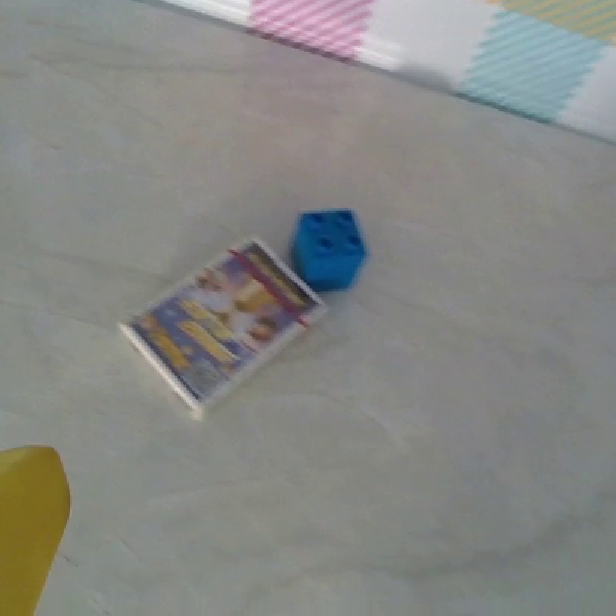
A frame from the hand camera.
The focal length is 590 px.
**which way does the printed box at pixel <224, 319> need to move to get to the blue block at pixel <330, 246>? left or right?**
Right.

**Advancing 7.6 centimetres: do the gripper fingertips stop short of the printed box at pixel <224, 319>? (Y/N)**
Y.

